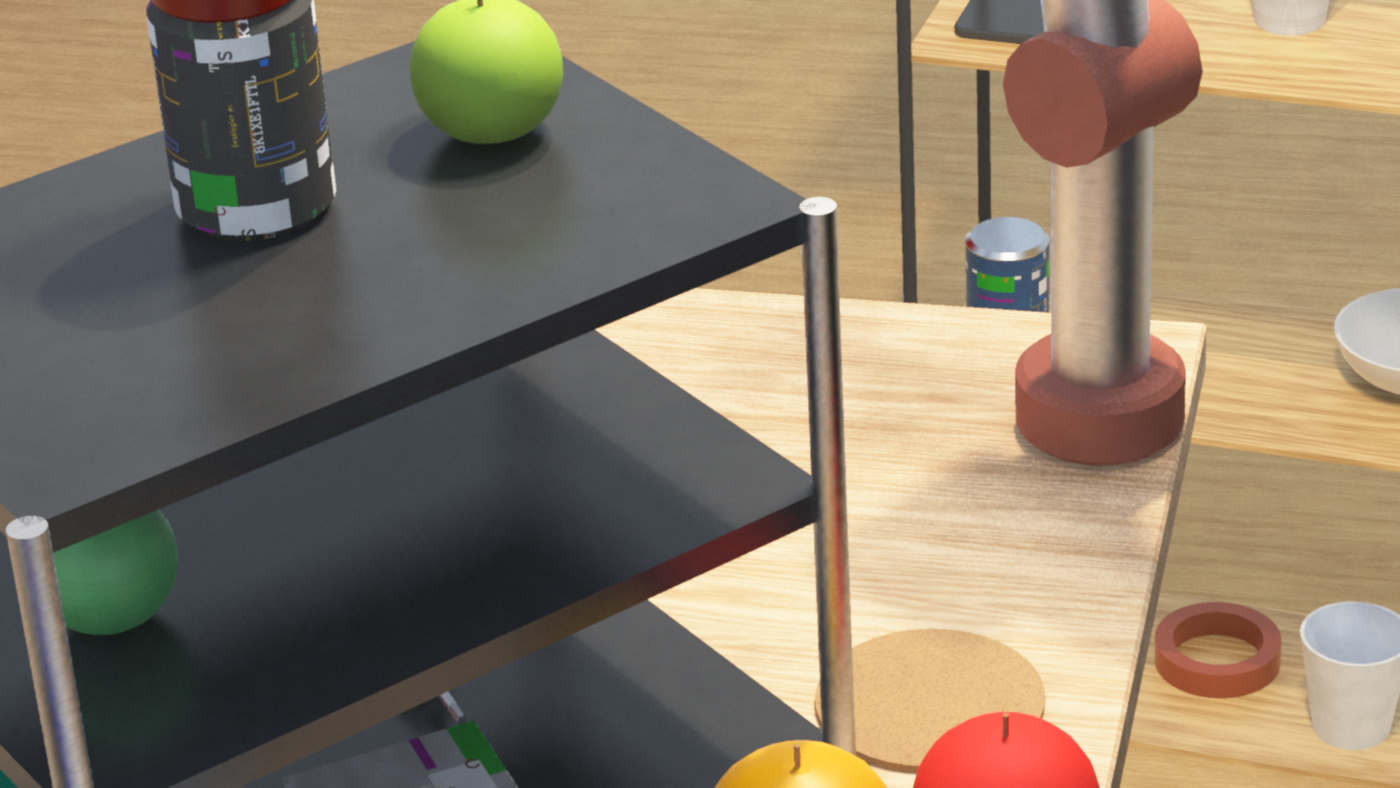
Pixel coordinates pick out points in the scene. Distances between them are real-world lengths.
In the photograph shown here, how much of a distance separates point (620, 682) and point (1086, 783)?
0.786 ft

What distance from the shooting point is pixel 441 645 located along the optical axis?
4.574 ft

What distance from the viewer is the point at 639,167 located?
1441 mm

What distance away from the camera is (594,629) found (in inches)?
63.96

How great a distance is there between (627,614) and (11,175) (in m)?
2.434

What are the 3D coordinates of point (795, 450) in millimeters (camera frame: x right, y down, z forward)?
(47, 28, 1769)

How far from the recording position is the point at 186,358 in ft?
4.369

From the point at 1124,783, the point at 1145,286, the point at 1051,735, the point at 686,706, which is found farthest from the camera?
the point at 1124,783

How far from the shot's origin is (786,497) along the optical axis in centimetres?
147.0

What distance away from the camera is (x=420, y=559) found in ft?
4.742

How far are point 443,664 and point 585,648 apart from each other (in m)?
0.233

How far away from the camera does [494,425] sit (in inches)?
60.19

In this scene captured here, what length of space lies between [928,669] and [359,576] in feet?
0.963

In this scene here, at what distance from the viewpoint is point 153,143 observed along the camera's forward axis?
1.481m

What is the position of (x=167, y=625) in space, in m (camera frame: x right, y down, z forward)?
(-0.209, 0.091, 1.415)

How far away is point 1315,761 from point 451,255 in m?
1.691

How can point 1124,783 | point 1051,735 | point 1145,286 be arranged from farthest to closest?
point 1124,783, point 1145,286, point 1051,735

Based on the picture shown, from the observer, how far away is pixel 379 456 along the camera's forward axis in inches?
59.55

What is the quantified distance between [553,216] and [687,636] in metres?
0.277

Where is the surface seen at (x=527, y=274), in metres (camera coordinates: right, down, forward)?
(-0.066, -0.045, 1.372)

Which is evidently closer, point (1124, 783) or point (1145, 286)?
point (1145, 286)

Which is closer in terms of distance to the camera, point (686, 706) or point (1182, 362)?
point (686, 706)
